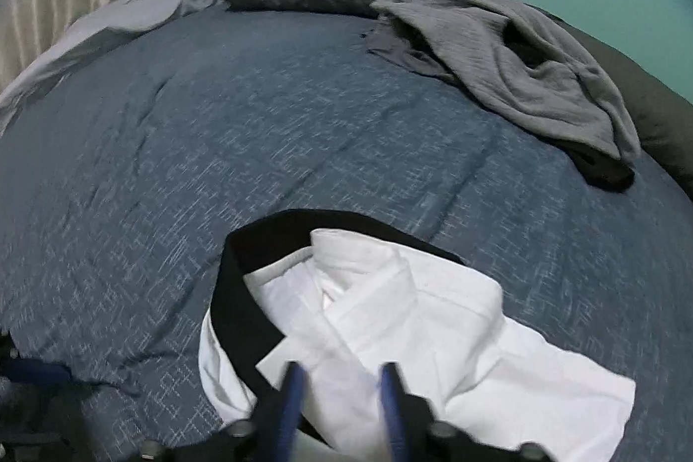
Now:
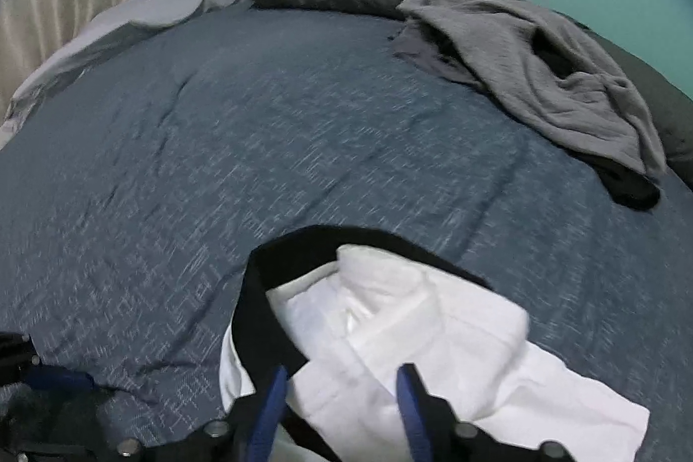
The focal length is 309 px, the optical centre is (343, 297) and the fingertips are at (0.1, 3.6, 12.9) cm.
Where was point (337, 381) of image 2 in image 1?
[314, 354]
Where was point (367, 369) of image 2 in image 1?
[343, 341]
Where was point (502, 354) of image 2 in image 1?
[479, 326]
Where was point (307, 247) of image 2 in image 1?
[281, 231]
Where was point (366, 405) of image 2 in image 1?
[343, 377]
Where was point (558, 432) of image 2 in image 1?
[541, 405]
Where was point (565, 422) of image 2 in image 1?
[548, 395]
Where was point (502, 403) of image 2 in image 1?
[483, 377]
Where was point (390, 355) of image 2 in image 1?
[365, 327]
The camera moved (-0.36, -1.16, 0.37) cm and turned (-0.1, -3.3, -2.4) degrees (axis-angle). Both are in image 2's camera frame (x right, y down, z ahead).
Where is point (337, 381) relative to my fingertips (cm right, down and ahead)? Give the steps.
In image 1: (314, 354)
Lens distortion: small
With the camera's turn undone = (314, 354) rotated by (0.1, 3.3, 2.4) degrees = (330, 352)
Shift in y = 352 − 381 = -29 px
Pixels from centre = 352 − 297 = 55 px
Depth = (focal length × move down − pixels from centre × move ahead) / shift = (309 × (-1.16) − 55 × 0.37) / (-29) = (-358.44 − 20.35) / (-29) = -378.79 / (-29) = 13.1 cm
Right of the camera = (x − centre x) × depth / focal length = (337 − 343) × 13.1 / 309 = -0.3 cm
Down from the camera = (y − centre y) × depth / focal length = (381 − 297) × 13.1 / 309 = 3.6 cm
Offset = (right, down, depth) − fingertips = (-0.3, 3.6, 13.1) − (0.1, 3.6, 12.9) = (-0.4, 0.0, 0.2) cm
Between the fingers? yes
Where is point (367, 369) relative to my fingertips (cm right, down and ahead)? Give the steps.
In image 1: (343, 341)
Lens distortion: small
With the camera's turn undone = (343, 341) rotated by (0.1, 3.3, 2.4) degrees = (359, 341)
Shift in y = 341 − 369 = -28 px
Pixels from centre = 341 − 297 = 44 px
Depth = (focal length × move down − pixels from centre × move ahead) / shift = (309 × (-1.16) − 44 × 0.37) / (-28) = (-358.44 − 16.28) / (-28) = -374.72 / (-28) = 13.4 cm
Right of the camera = (x − centre x) × depth / focal length = (367 − 343) × 13.4 / 309 = 1.0 cm
Down from the camera = (y − centre y) × depth / focal length = (369 − 297) × 13.4 / 309 = 3.1 cm
Offset = (right, down, depth) − fingertips = (1.0, 3.1, 13.4) − (0.1, 3.6, 12.9) = (0.9, -0.5, 0.5) cm
Between the fingers? maybe
